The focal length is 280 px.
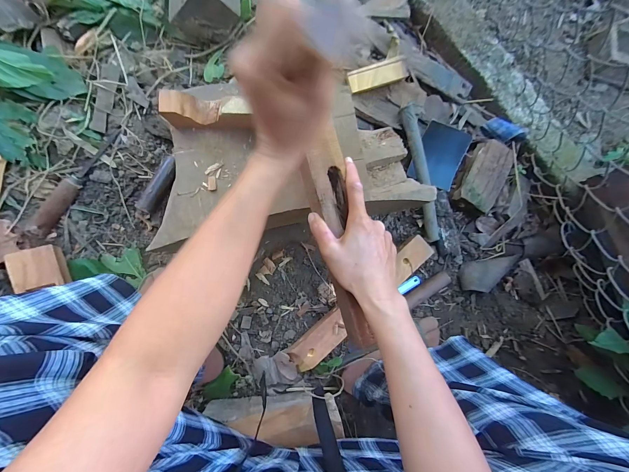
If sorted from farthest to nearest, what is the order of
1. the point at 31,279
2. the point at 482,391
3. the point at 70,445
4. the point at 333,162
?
the point at 31,279 > the point at 482,391 > the point at 333,162 > the point at 70,445

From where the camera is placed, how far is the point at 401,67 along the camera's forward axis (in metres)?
0.529

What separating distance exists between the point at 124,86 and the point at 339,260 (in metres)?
0.539

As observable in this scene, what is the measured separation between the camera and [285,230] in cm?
56.3

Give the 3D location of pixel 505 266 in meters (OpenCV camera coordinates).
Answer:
(0.422, 0.068, 0.609)

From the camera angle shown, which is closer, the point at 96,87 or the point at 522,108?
the point at 96,87

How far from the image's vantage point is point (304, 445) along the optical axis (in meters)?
0.424

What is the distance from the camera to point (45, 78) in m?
0.486

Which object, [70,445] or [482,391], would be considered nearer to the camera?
[70,445]

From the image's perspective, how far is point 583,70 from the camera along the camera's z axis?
0.757 metres

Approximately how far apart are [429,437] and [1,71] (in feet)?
2.603

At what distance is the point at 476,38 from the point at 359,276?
63.9 cm

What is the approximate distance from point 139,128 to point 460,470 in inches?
26.59

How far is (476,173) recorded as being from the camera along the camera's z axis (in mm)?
583

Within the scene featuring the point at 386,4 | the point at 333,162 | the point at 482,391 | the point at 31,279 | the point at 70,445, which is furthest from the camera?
the point at 386,4

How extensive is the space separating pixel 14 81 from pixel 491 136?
0.919 meters

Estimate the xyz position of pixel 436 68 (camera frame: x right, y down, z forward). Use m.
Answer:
(0.259, -0.356, 0.588)

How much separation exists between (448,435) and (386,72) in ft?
1.855

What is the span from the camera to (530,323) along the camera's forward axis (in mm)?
628

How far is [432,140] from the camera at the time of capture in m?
0.579

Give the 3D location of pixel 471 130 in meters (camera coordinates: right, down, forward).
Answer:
(0.357, -0.241, 0.630)

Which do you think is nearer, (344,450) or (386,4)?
(344,450)

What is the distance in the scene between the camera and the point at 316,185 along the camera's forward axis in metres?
0.326
